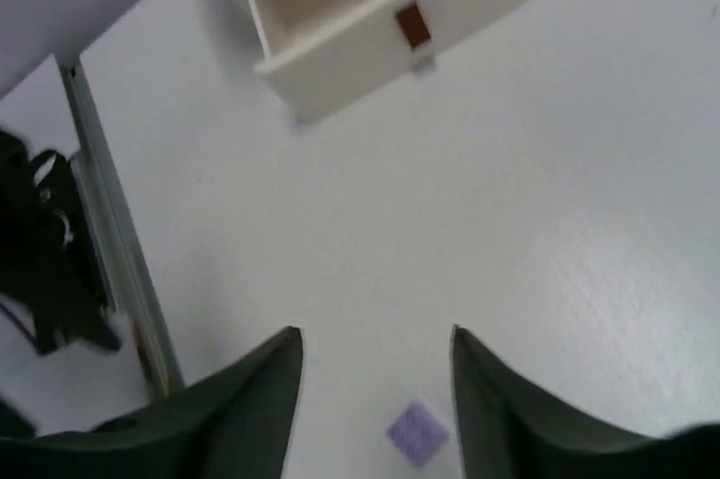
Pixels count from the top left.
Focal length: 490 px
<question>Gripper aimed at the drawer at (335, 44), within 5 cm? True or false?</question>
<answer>false</answer>
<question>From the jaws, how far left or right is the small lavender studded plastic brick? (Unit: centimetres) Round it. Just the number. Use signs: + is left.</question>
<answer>-2</answer>
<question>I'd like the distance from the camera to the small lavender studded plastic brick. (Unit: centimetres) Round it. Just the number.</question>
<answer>34</answer>
